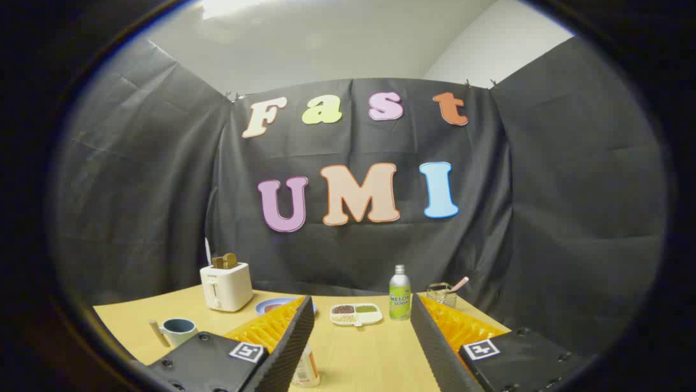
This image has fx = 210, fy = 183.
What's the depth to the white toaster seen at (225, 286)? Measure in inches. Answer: 20.6 in
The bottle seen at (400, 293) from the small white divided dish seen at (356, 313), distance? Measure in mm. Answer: 168 mm
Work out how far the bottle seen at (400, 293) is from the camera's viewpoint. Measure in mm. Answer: 496 mm
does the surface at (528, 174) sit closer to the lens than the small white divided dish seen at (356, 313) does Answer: Nope
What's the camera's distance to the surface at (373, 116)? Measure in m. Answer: 1.084 m
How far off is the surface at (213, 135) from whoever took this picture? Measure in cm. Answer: 126.4 cm
